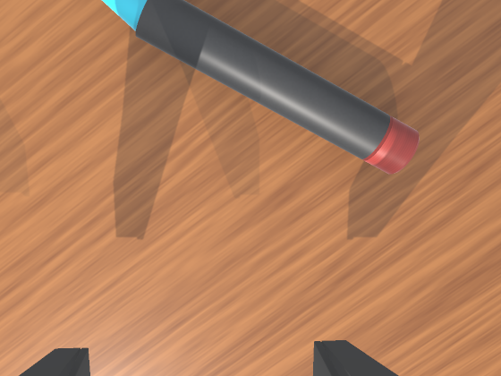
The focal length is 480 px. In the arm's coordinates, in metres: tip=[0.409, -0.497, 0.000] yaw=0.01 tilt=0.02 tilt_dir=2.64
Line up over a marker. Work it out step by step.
Marker: at (271, 80)
Spot straight below the gripper: (202, 323)
Gap right in the image ≈ 0.022 m
Gap up in the image ≈ 0.081 m
Image right, in the arm's axes = (cos(yaw), sin(yaw)) = (cos(0.01), sin(0.01)) = (1.000, 0.010)
Image up, in the arm's axes = (-sin(yaw), cos(yaw)) = (-0.010, 1.000)
Move = gap right × image right + gap up × image up = 0.022 × (1.000, 0.010) + 0.081 × (-0.010, 1.000) = (0.021, 0.081) m
Goal = tip + move = (0.409, -0.497) + (0.021, 0.081) = (0.430, -0.416) m
Length of the move = √(0.021² + 0.081²) = 0.084 m
Already lined up (within 0.02 m)? 0.084 ≥ 0.02, so no
